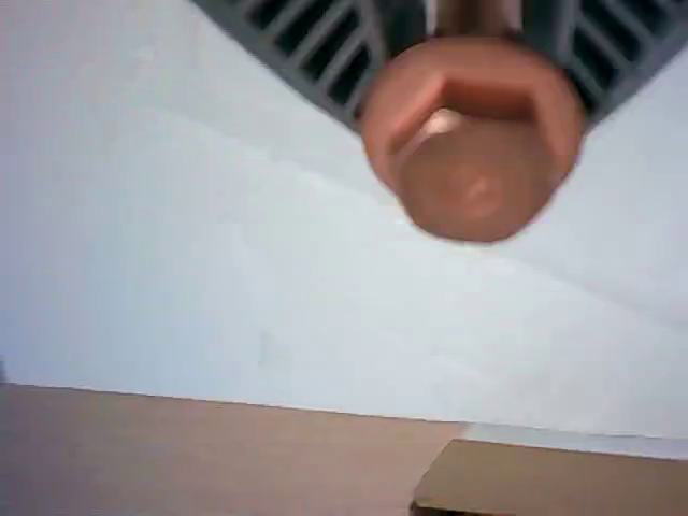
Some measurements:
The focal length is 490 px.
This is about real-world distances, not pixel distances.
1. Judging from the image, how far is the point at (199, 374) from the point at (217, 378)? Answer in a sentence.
I get 1.1 centimetres.
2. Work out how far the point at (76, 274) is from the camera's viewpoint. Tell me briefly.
28.2 centimetres, roughly.
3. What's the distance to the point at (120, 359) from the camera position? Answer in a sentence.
Its depth is about 27.7 centimetres.
